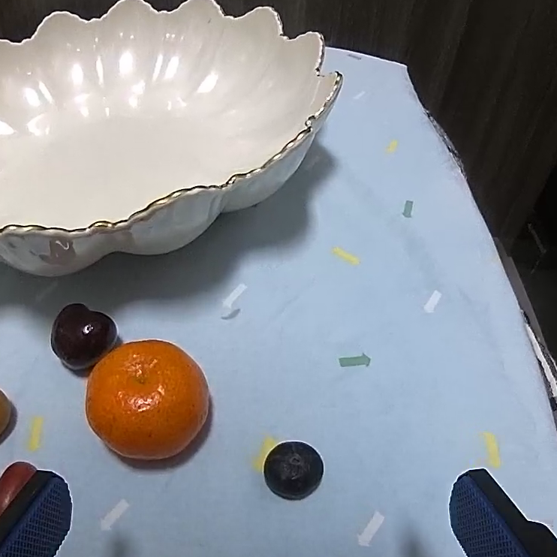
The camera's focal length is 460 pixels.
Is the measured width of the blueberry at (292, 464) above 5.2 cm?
no
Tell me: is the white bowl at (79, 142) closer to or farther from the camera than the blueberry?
farther
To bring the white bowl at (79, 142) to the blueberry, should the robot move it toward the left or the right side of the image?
right
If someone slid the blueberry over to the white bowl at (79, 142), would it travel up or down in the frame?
up
